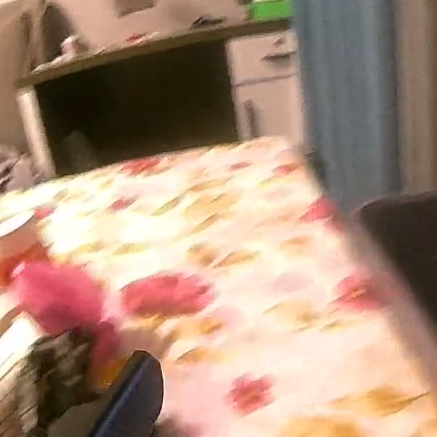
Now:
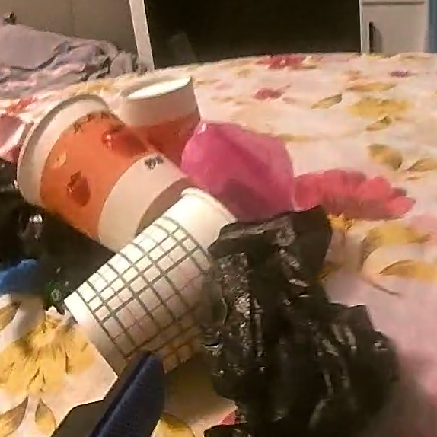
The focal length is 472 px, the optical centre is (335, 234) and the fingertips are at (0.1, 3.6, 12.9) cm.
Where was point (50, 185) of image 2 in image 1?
out of view
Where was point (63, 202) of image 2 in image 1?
out of view
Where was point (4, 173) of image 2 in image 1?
out of view
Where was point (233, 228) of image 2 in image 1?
[39, 343]
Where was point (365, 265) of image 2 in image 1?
[167, 354]
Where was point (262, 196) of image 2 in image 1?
[71, 315]
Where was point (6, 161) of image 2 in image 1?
out of view
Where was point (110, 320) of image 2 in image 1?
out of view
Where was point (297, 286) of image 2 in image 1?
[66, 385]
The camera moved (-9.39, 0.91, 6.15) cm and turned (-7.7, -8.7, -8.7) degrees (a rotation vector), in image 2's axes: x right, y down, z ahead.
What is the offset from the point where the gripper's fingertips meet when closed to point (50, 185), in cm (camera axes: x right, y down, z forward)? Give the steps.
Match in image 1: out of view, so can't triangulate
Depth ≈ 20.7 cm
Right of the camera ≈ -14.5 cm
Down from the camera ≈ -2.5 cm
From the fingertips = (right, down, depth) - fingertips = (-14.5, -2.5, 20.7) - (0.1, 3.6, 12.9) = (-14.6, -6.1, 7.8) cm
Between the fingers? no
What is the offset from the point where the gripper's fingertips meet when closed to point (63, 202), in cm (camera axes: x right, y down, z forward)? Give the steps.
Match in image 1: out of view, so can't triangulate
Depth ≈ 21.0 cm
Right of the camera ≈ -13.8 cm
Down from the camera ≈ -1.6 cm
From the fingertips = (right, down, depth) - fingertips = (-13.8, -1.6, 21.0) - (0.1, 3.6, 12.9) = (-13.9, -5.2, 8.1) cm
Between the fingers? no
